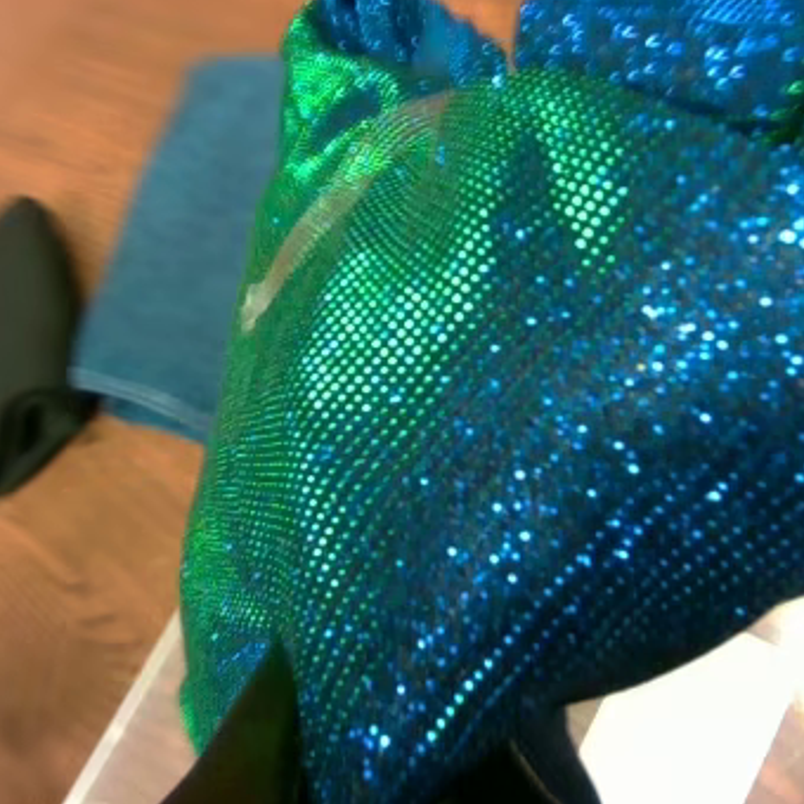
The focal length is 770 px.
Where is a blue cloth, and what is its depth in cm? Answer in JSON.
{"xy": [150, 348], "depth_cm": 52.7}
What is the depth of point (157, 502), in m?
0.552
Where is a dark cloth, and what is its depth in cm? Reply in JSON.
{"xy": [8, 303], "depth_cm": 61.9}
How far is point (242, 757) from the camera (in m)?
0.061
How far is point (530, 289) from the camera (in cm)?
7.2
